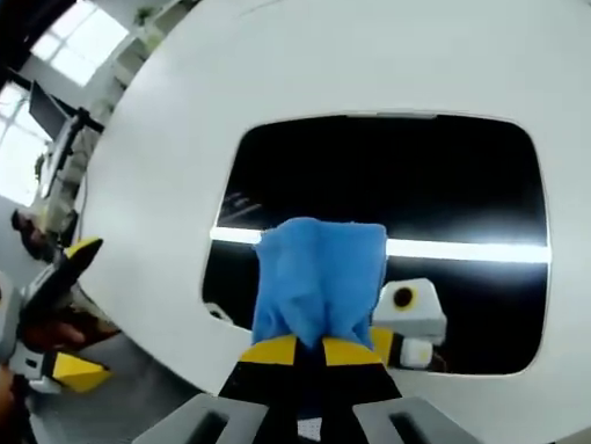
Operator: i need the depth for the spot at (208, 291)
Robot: 6.9 in
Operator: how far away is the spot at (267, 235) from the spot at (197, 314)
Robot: 4.3 in
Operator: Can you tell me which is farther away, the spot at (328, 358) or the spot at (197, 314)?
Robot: the spot at (197, 314)
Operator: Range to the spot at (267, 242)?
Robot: 4.8 in
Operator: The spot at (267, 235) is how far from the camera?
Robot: 4.8 in
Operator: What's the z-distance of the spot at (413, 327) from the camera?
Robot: 4.3 in
